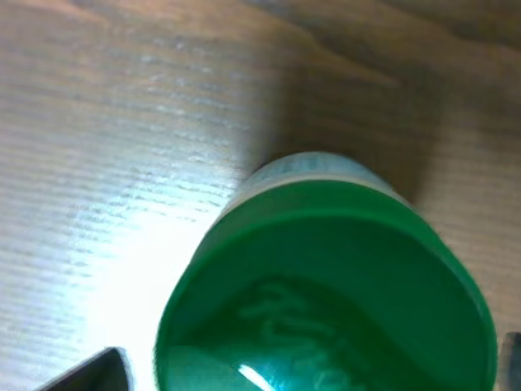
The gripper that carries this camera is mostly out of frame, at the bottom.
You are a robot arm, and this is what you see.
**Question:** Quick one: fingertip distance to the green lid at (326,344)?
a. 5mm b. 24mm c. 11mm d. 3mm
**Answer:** b

